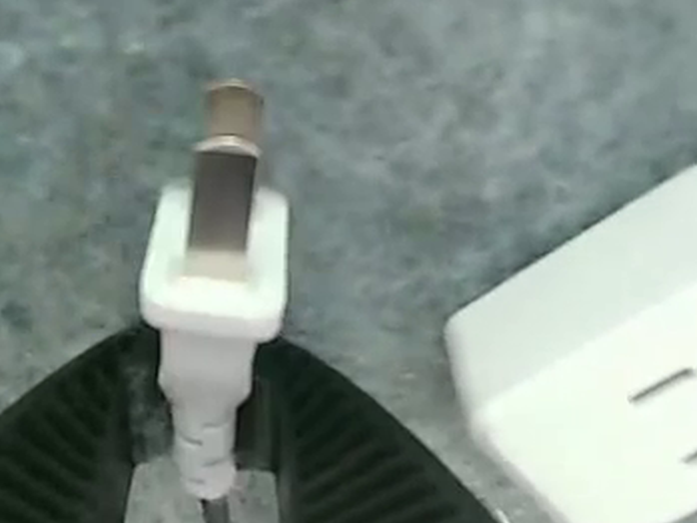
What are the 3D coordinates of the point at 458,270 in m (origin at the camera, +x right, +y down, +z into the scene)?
(0.013, 0.001, 0.112)

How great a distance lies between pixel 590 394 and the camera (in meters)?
0.10

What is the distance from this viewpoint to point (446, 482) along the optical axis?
9.9 cm

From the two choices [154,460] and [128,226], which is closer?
[128,226]

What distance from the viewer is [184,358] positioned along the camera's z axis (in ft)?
0.33

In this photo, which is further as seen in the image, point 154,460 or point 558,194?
point 154,460

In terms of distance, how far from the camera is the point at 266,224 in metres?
0.10

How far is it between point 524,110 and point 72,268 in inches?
2.22

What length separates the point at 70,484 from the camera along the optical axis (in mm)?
97

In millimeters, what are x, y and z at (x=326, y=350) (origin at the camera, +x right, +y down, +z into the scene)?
(-3, 11, 117)

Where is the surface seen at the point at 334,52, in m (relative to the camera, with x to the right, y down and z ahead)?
(-0.001, -0.022, 0.095)

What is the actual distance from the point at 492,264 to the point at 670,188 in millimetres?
22

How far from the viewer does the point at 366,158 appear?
0.10 m

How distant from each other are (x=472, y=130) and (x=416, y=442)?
3.5 cm

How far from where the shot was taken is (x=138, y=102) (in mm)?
96

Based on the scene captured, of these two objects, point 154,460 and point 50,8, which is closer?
point 50,8

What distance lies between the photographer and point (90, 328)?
4.46 inches

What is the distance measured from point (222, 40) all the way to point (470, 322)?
45 mm

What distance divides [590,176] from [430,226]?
0.02 m

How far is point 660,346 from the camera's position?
96 mm
